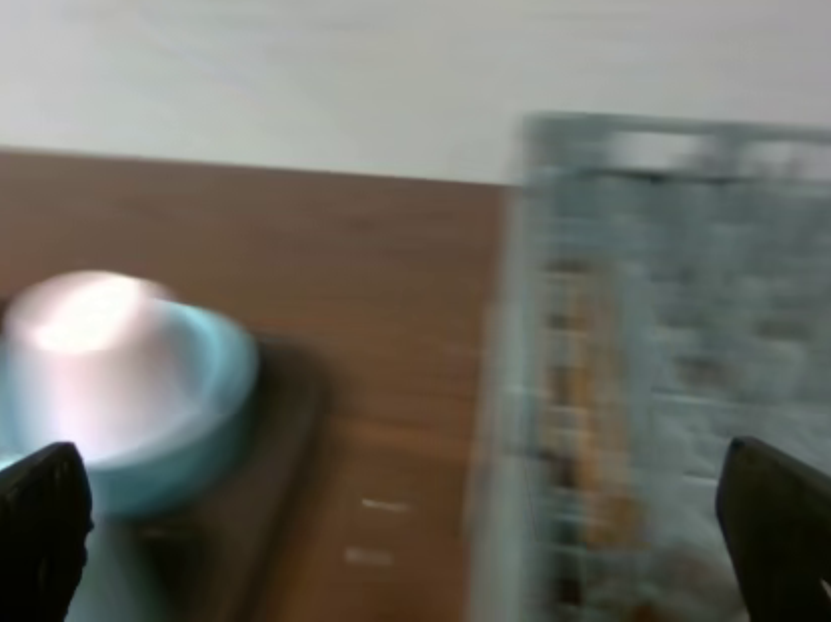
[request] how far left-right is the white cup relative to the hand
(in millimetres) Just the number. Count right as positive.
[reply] -117
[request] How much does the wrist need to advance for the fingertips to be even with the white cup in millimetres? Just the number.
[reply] 144
